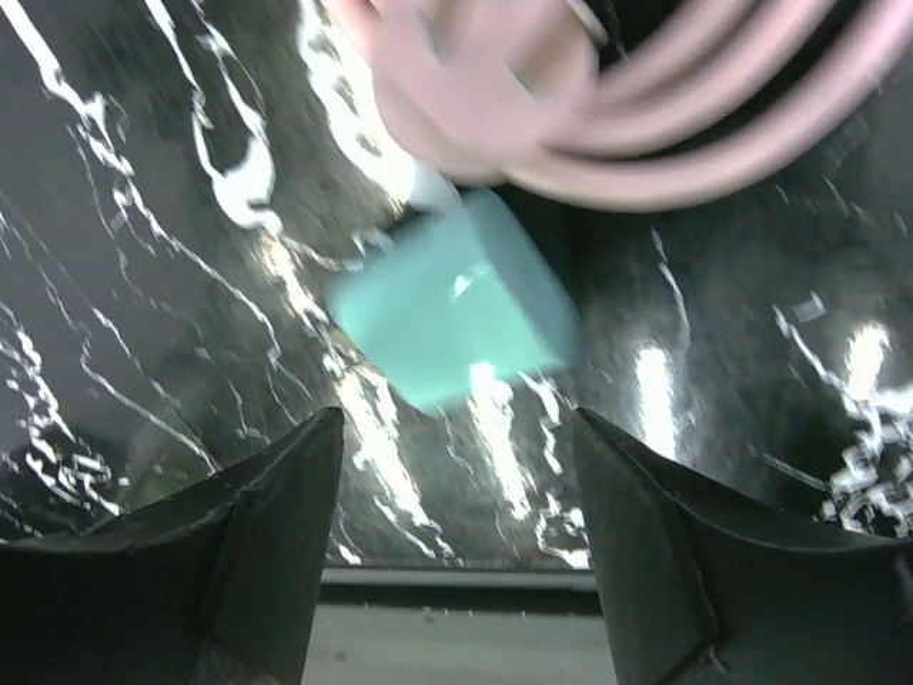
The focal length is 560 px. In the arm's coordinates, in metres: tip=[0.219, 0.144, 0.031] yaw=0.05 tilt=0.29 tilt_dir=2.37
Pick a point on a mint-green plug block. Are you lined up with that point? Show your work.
Mint-green plug block: pixel (464, 293)
Going straight down, the gripper lands at: (472, 362)
Error right in the picture ≈ 0.003 m
Error up in the picture ≈ 0.042 m
Picture right, in the arm's axes = (cos(yaw), sin(yaw)) = (cos(0.05), sin(0.05)) = (0.999, 0.050)
Picture up, in the arm's axes = (-sin(yaw), cos(yaw)) = (-0.050, 0.999)
Move = error right * picture right + error up * picture up = 0.003 * (0.999, 0.050) + 0.042 * (-0.050, 0.999) = (0.001, 0.042) m
Target = tip + move = (0.219, 0.144) + (0.001, 0.042) = (0.220, 0.186) m
Length of the move = sqrt(0.001^2 + 0.042^2) = 0.042 m
Lined up (within 0.02 m)? 0.042 >= 0.02, so no
